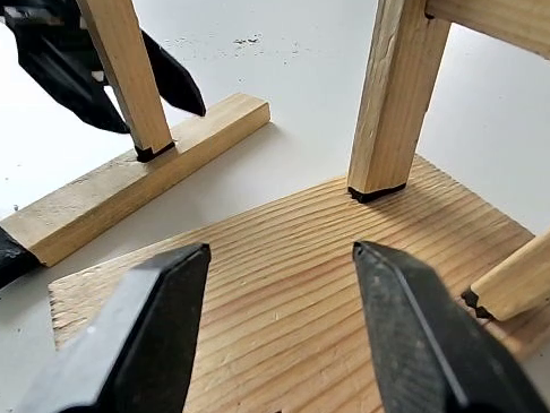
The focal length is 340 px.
What distance is the spot at pixel column 136, row 212 from the camera at? I need it in millimeters. 234 millimeters
Which of these two is further from the camera: the spot at pixel column 40, row 215, the spot at pixel column 281, row 95? the spot at pixel column 281, row 95
depth of the short bar at column 123, row 54
I need it in millimeters. 211 millimeters
